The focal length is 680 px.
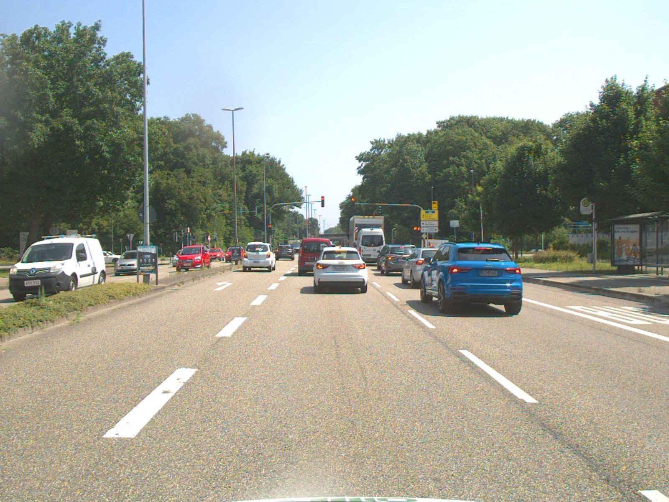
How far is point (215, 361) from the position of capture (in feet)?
29.3

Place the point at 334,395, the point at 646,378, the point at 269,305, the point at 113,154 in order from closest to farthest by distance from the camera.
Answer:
1. the point at 334,395
2. the point at 646,378
3. the point at 269,305
4. the point at 113,154

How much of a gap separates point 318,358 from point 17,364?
391 cm

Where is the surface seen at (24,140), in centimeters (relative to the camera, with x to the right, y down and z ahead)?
(-1823, -618, 3950)

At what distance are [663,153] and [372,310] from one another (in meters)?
15.6

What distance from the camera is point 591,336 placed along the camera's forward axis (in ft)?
38.9

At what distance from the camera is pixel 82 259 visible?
69.5ft

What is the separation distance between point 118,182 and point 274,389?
43.4 m

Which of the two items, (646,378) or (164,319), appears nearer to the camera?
(646,378)

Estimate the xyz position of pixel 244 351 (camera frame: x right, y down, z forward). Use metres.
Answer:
(-1.30, 1.39, 9.79)

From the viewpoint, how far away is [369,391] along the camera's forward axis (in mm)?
7216

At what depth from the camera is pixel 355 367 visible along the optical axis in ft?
28.3

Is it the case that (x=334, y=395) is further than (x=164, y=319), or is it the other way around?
(x=164, y=319)

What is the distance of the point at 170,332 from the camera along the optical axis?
1193 centimetres

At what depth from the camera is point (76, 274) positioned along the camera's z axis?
20.6 m

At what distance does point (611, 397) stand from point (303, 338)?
5.29 meters

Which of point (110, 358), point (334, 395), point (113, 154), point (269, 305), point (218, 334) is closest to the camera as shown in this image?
point (334, 395)

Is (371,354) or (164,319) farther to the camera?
(164,319)

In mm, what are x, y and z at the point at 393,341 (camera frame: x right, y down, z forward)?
(950, 1388, 10955)

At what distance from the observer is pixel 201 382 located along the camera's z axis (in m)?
7.63

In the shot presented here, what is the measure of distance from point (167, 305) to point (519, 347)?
948cm

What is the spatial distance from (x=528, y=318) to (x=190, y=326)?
716 cm

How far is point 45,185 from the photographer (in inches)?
1685
